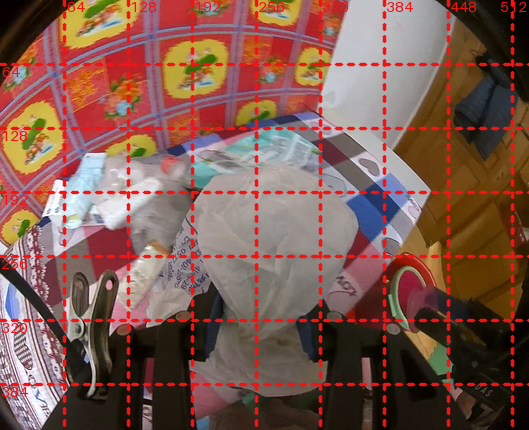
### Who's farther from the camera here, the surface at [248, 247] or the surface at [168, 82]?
The surface at [168, 82]

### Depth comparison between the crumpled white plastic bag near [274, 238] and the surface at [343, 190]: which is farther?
The surface at [343, 190]

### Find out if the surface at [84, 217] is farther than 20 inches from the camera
No

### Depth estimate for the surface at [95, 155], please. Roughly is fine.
9 inches

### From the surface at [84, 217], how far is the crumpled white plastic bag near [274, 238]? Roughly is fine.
10 inches

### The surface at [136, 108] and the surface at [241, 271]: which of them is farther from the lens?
The surface at [136, 108]

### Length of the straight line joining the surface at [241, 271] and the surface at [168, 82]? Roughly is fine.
13 inches

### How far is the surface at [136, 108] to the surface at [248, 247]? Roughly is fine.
12 inches

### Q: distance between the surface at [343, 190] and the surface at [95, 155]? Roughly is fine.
17 inches

